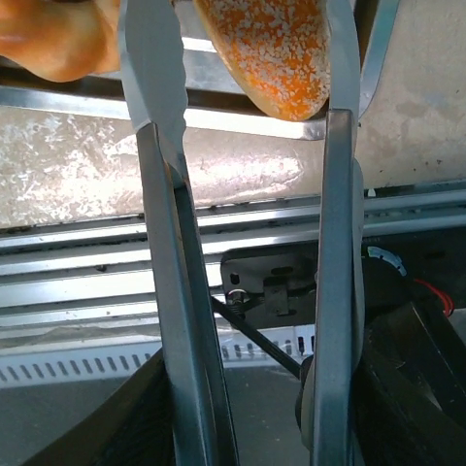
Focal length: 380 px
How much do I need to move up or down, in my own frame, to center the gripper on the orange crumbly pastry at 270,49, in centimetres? 6.6 up
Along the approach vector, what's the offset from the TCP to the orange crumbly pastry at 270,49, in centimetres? 12.0
